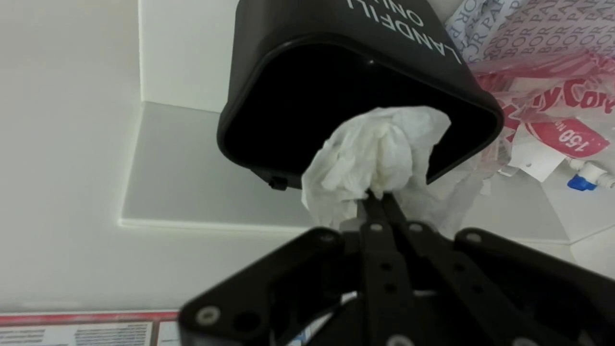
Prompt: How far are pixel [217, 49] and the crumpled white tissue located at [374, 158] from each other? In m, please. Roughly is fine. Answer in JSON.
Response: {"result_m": 0.26}

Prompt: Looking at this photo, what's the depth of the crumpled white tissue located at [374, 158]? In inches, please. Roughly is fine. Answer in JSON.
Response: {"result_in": 6}

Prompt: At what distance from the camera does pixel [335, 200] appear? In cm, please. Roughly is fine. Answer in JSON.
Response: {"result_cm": 16}

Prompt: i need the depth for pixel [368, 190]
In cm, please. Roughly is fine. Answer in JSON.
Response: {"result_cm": 16}

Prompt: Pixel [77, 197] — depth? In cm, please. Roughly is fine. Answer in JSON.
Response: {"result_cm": 33}

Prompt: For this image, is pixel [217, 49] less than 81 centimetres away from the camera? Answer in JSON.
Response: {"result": true}

